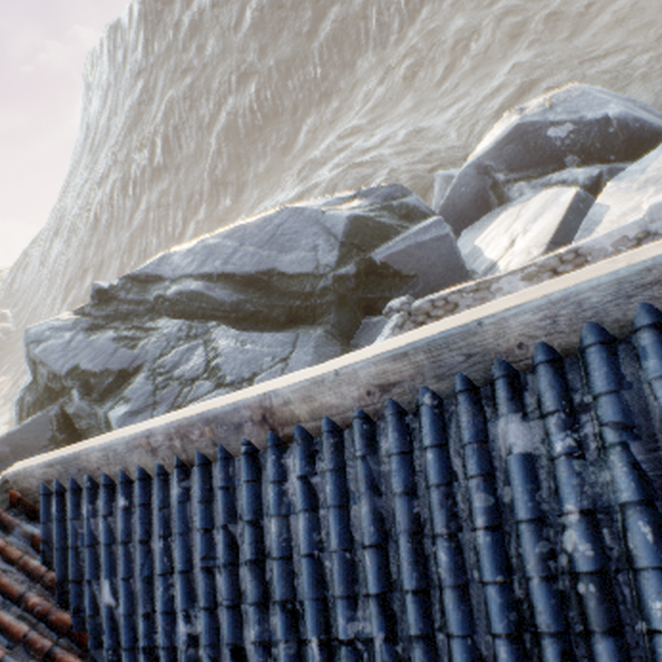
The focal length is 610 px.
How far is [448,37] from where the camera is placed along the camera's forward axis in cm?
6411

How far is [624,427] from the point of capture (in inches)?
81.7

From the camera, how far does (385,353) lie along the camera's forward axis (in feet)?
8.77

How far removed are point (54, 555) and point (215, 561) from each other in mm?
1675

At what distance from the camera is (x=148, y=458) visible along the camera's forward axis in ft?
12.2

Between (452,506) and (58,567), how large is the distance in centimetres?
302

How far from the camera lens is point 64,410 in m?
19.1

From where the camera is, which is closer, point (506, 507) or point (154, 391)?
point (506, 507)

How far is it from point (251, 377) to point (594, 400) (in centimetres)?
1424

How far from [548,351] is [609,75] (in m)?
44.3

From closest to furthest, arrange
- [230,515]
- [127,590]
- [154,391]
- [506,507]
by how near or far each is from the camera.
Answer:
[506,507] < [230,515] < [127,590] < [154,391]

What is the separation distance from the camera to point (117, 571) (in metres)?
3.78

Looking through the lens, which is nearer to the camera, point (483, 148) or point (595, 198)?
point (595, 198)

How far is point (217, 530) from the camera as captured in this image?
3.30 m

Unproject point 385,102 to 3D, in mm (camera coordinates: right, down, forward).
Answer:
(5740, -23923, 65916)

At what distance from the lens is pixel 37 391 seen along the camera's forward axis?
2123 cm

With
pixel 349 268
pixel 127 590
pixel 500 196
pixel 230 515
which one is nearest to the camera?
pixel 230 515

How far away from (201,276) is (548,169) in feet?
41.4

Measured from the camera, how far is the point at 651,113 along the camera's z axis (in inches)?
936

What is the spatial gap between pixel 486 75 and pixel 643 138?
36.9 m

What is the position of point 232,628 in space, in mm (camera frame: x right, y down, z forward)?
(-502, 1519, 3038)

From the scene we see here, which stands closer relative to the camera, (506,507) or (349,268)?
(506,507)

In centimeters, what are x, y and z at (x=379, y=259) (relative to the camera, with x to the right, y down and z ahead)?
(142, -206, 1803)
